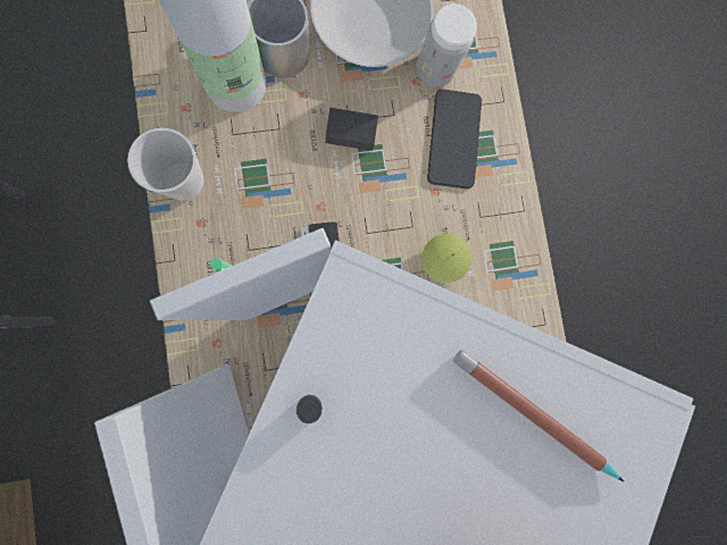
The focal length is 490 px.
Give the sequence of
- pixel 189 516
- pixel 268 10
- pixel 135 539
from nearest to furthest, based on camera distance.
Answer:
1. pixel 135 539
2. pixel 189 516
3. pixel 268 10

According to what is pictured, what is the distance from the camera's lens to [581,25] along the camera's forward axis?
162.1 centimetres

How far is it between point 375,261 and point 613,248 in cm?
144.7

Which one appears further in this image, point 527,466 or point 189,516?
point 189,516

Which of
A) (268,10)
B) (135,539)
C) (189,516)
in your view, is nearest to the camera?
(135,539)

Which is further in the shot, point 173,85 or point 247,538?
point 173,85

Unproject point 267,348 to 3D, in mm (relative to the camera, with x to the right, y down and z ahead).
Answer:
(-135, 106, 694)

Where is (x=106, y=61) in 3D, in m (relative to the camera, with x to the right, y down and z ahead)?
(-0.775, -0.635, 1.491)

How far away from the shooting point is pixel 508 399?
326 millimetres

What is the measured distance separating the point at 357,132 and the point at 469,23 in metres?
0.20

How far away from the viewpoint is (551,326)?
72.8cm

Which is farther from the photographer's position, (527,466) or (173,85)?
(173,85)

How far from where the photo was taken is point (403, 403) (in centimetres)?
33.0

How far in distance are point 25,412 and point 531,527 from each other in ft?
4.93

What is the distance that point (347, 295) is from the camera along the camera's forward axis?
0.34 metres

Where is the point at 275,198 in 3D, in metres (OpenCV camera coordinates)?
(-0.127, -0.108, 0.715)

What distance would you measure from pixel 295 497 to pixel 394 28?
2.223 feet

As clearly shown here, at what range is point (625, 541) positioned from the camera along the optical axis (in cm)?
33.3

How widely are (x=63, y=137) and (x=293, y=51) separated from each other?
3.677 feet

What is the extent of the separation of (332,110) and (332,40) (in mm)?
112

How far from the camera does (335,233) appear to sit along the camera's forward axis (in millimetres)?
708

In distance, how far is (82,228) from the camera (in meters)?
1.44

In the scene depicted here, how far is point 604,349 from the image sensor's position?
59.91 inches
